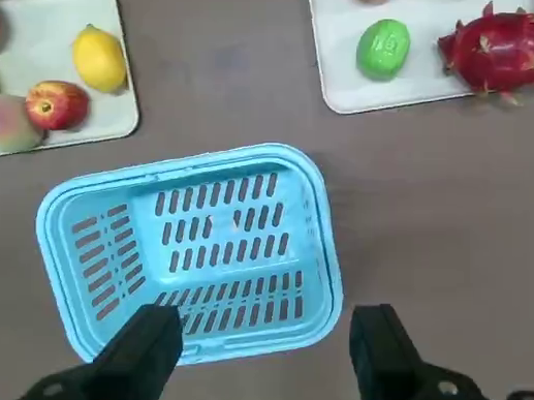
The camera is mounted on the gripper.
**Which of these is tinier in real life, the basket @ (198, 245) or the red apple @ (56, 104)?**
red apple

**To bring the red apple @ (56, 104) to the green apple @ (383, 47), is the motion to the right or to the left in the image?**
right

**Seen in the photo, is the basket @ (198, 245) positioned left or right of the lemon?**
right

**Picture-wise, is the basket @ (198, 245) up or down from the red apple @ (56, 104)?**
down

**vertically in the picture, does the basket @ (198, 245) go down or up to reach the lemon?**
up

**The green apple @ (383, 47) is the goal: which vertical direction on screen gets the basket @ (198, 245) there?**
up

